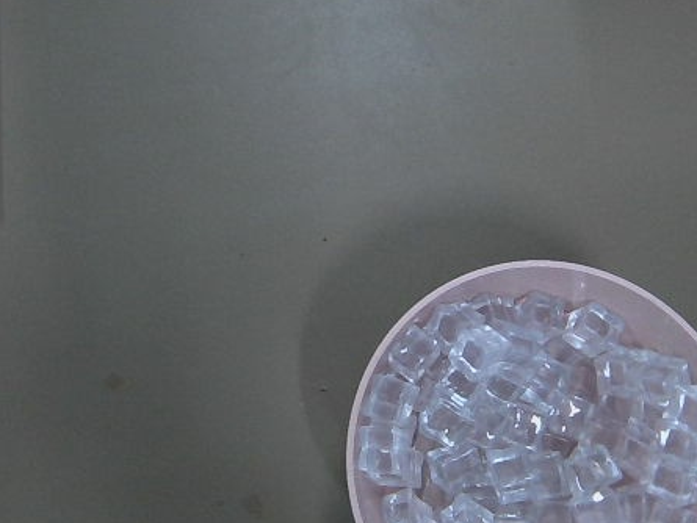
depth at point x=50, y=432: 44.3 cm.
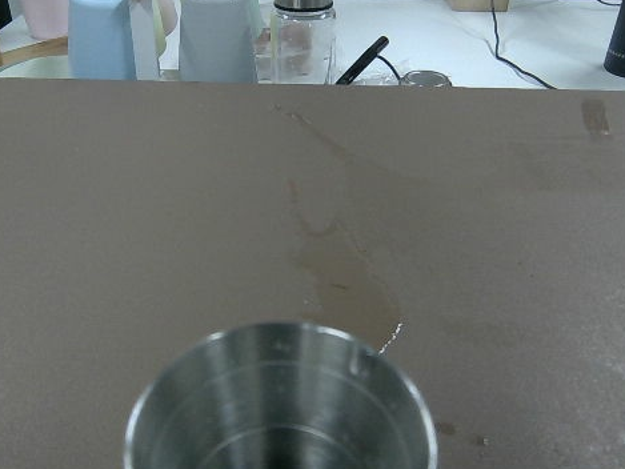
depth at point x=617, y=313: 29.5 cm.
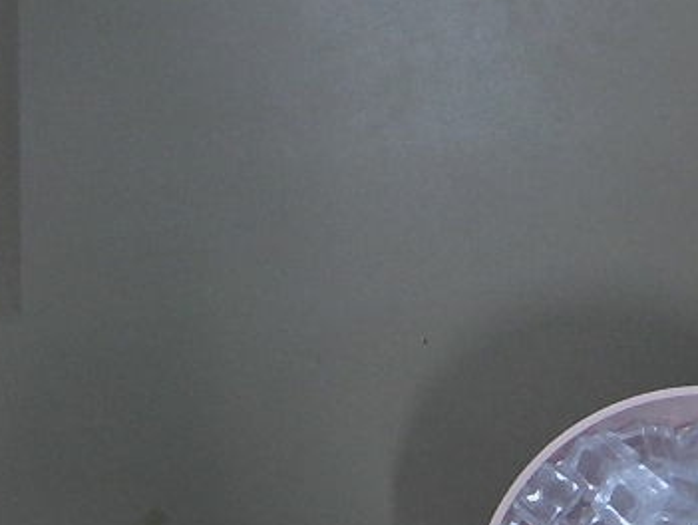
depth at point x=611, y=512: 38.9 cm.
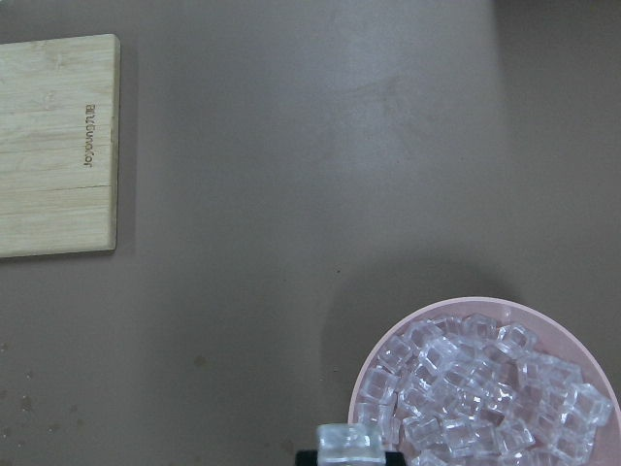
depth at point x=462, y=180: 46.1 cm.
